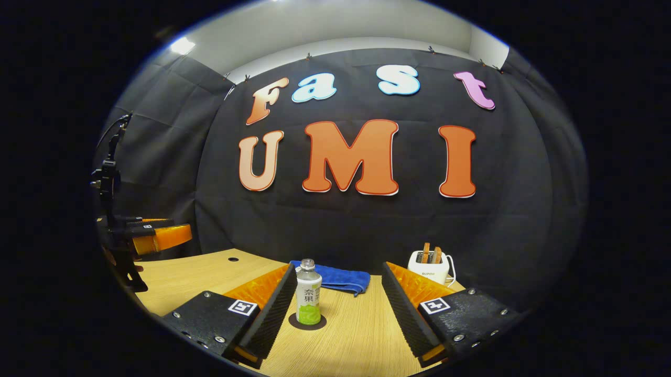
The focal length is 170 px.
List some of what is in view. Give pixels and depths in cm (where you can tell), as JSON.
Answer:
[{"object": "dark stand", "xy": [110, 178]}, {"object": "dark round coaster", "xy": [301, 326]}, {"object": "water bottle", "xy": [309, 298]}, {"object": "blue folded cloth", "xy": [336, 279], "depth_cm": 48.6}, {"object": "white toaster", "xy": [430, 266], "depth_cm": 33.0}, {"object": "wooden table", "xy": [361, 335]}]

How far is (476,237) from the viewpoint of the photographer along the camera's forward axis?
41.3 centimetres

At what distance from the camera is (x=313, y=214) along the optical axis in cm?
59.7

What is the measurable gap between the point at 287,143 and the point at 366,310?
2.368 feet

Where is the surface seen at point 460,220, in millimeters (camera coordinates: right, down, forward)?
(407, 104, 441)

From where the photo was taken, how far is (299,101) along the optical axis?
0.661 meters

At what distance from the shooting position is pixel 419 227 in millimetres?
491

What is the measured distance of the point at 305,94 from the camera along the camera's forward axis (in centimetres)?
66.1

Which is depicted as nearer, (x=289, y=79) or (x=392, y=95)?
(x=392, y=95)

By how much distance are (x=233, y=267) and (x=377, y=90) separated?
1.012 m

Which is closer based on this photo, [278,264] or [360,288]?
[360,288]

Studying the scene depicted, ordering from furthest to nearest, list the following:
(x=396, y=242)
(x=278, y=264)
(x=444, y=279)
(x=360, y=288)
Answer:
(x=278, y=264)
(x=396, y=242)
(x=360, y=288)
(x=444, y=279)

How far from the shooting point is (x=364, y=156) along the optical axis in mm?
546

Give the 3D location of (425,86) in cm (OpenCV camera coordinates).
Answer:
(37.5, -51.4, 49.9)

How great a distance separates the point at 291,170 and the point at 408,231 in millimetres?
493

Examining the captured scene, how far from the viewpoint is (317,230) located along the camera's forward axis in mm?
593

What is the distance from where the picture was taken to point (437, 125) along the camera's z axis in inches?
18.75

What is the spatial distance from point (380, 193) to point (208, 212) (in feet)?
2.948
